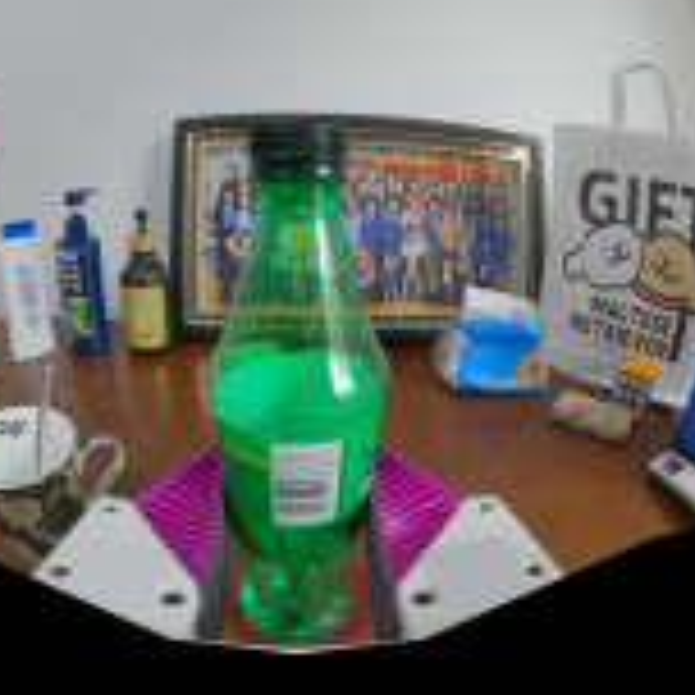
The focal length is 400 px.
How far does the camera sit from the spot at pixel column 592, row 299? 18.8 inches
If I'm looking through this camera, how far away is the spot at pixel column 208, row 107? 21.6 inches
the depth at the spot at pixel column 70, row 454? 7.1 inches
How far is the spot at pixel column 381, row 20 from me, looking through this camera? 20.6 inches
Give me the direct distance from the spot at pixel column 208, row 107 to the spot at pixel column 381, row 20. 13.8 inches
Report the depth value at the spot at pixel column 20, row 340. 17.5 inches
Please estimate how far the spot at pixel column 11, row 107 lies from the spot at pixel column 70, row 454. 31.3 inches
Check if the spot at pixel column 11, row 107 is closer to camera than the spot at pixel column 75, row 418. No
